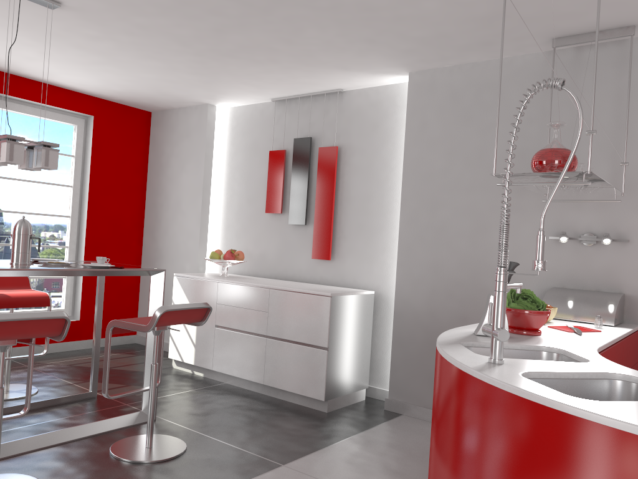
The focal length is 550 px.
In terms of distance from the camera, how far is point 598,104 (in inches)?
136

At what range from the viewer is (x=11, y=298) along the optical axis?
3888 millimetres

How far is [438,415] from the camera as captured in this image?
6.46ft

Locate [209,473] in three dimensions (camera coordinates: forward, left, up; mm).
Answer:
(2892, 572, -1221)

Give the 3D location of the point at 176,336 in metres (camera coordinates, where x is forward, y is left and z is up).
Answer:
(5.06, 1.30, -0.89)

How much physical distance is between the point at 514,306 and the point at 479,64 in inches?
83.3

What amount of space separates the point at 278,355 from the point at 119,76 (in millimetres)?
2817

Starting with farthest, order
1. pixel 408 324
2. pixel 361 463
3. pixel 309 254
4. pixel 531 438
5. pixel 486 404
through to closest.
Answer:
pixel 309 254 > pixel 408 324 > pixel 361 463 > pixel 486 404 > pixel 531 438

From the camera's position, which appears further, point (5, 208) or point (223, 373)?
point (5, 208)

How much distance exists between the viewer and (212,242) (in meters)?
5.83

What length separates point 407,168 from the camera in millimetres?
4232

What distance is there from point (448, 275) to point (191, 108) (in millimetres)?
3346

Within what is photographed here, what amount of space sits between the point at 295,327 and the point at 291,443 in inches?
39.5

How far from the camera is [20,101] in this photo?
5.23 m

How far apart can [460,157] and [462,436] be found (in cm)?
262

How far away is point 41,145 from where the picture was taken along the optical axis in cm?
329

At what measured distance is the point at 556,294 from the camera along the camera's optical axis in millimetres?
3351

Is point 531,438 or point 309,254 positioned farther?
point 309,254

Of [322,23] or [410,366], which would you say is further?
[410,366]

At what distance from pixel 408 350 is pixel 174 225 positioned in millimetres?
2990

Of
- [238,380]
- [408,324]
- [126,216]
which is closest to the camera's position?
[408,324]

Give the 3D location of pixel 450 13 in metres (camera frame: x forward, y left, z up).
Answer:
(3.17, -0.76, 1.30)

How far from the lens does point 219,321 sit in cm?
473
